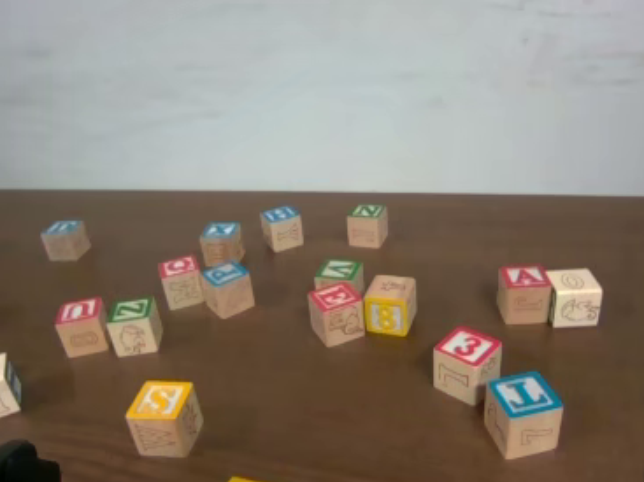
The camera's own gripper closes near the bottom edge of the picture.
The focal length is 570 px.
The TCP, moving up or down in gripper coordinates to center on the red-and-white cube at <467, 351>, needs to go 11.4 cm down.
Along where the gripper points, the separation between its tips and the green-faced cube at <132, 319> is 28.1 cm.
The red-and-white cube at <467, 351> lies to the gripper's right.
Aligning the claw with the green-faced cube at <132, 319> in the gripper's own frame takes 13.9 cm left and 13.1 cm down.
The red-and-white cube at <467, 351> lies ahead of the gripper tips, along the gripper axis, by 21.6 cm.
